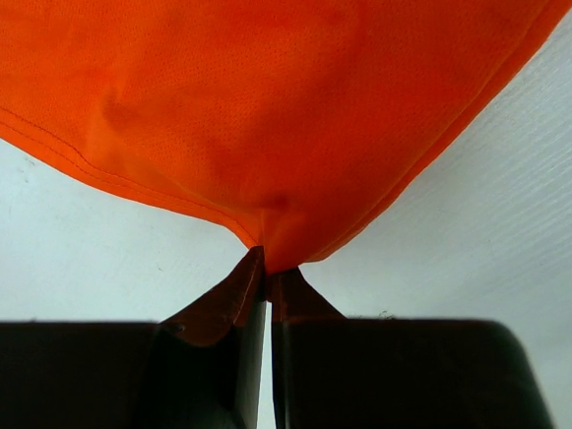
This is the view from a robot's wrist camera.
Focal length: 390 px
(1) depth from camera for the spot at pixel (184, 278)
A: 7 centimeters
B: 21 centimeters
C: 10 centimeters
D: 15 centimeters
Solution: B
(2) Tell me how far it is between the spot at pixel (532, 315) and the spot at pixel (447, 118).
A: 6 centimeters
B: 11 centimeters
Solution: B
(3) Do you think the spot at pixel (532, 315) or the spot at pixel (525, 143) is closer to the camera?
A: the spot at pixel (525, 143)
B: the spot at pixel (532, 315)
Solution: A
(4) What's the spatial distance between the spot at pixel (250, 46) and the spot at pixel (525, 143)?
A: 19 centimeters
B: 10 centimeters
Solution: B
